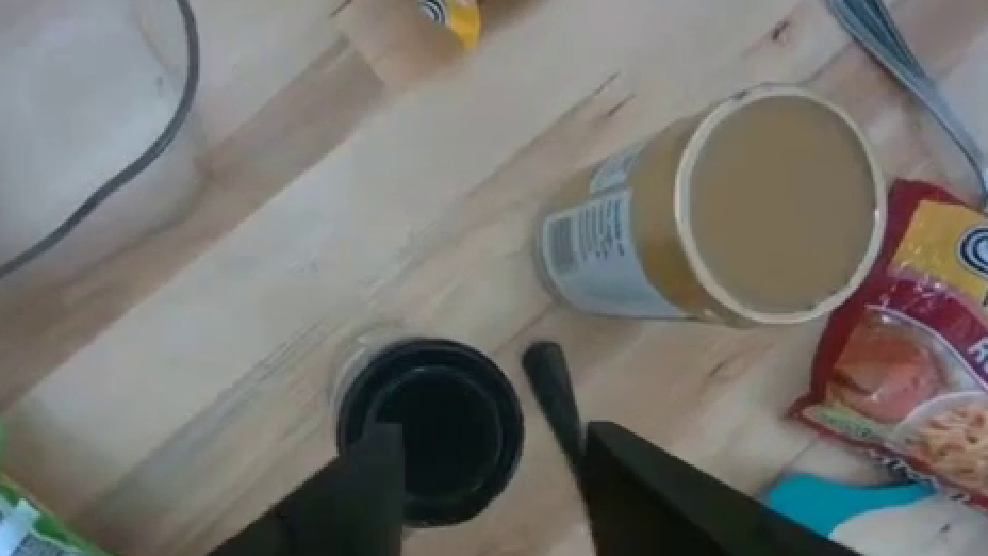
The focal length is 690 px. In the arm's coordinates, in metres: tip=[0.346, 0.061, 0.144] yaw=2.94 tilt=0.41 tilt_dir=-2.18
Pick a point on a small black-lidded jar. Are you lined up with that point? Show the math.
Small black-lidded jar: pixel (433, 403)
Going straight down, the gripper lands at: (449, 423)
Error right in the picture ≈ -0.004 m
Error up in the picture ≈ 0.004 m
Picture right, in the arm's axes = (cos(yaw), sin(yaw)) = (cos(2.94), sin(2.94)) = (-0.980, 0.200)
Picture up, in the arm's axes = (-sin(yaw), cos(yaw)) = (-0.200, -0.980)
Move = error right × picture right + error up × picture up = -0.004 × (-0.980, 0.200) + 0.004 × (-0.200, -0.980) = (0.003, -0.005) m
Target = tip + move = (0.346, 0.061) + (0.003, -0.005) = (0.349, 0.056) m
Distance to move = √(0.003² + (-0.005)²) = 0.006 m
Lined up (within 0.02 m)? 0.006 < 0.02, so yes
